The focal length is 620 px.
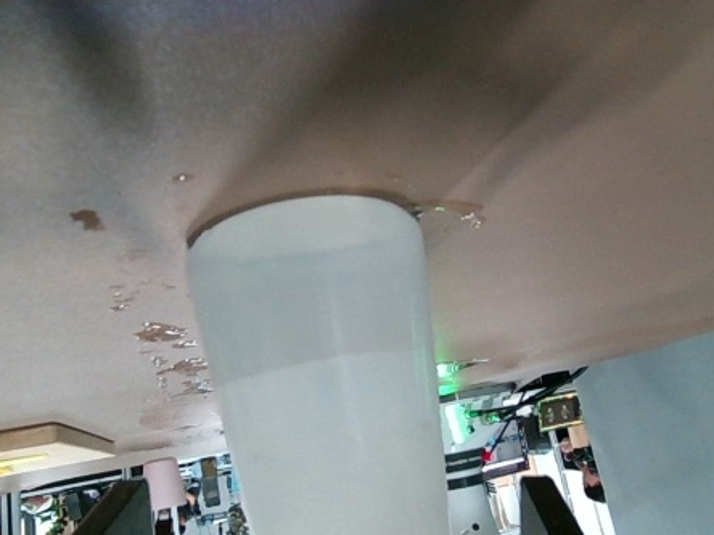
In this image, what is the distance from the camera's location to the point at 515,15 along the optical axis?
0.341 feet

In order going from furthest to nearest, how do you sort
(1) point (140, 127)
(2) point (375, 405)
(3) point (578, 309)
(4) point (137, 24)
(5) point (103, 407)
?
1. (5) point (103, 407)
2. (3) point (578, 309)
3. (2) point (375, 405)
4. (1) point (140, 127)
5. (4) point (137, 24)

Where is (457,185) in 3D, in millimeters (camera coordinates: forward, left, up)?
(175, -28, 23)

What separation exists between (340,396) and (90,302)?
0.376ft

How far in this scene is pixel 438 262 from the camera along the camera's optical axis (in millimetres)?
252

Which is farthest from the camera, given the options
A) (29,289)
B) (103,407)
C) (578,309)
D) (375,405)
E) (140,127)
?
(103,407)

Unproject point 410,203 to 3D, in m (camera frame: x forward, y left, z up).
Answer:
(0.181, -0.016, 0.019)

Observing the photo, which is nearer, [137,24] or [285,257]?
[137,24]

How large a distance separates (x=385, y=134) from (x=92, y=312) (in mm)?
147

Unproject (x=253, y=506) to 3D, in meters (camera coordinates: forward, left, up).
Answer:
(0.159, 0.026, -0.061)

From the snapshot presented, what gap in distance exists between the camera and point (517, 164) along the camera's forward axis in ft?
0.548

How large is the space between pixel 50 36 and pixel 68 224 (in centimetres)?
7.2

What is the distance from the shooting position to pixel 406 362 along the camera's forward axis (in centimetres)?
16.0

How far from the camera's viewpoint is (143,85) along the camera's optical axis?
10.6 cm

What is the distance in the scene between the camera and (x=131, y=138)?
0.121 meters

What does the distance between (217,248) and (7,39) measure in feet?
0.272

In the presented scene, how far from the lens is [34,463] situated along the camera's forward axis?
0.669 metres

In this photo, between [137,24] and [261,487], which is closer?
[137,24]

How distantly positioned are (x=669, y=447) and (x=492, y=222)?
186.7 cm

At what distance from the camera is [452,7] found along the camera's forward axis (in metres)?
0.099

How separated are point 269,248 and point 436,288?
153mm

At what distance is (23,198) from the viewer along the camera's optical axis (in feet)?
0.447

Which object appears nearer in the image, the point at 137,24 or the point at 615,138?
the point at 137,24
